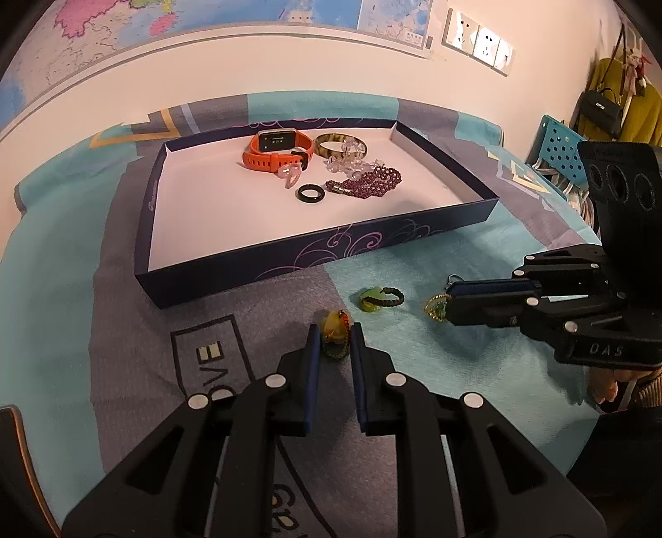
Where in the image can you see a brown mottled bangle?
[339, 145]

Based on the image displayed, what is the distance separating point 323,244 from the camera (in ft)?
0.49

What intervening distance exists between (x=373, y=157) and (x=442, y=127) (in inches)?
11.43

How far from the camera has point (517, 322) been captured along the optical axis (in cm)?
10.5

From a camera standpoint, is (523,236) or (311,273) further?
(523,236)

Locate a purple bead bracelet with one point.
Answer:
[366,184]

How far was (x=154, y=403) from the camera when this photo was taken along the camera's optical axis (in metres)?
0.09

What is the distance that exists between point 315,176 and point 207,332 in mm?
169

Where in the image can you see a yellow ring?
(334, 325)

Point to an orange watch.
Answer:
(274, 150)

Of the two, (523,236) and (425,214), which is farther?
(523,236)

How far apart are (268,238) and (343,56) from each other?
0.33 meters

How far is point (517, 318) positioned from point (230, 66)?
40.4 centimetres

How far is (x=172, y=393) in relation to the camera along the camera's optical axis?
3.86 inches

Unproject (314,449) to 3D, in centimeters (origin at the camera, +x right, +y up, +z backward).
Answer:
(-0.9, -8.4, -9.5)

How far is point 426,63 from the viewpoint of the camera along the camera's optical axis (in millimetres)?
333

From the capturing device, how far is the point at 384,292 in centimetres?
14.8

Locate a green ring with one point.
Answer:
[379, 298]

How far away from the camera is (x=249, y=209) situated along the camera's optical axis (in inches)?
7.41

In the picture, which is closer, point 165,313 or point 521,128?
point 165,313

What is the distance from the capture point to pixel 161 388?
0.10 m

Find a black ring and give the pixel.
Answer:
(310, 193)

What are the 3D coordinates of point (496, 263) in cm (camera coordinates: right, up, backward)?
(14.4, 0.3, -19.3)
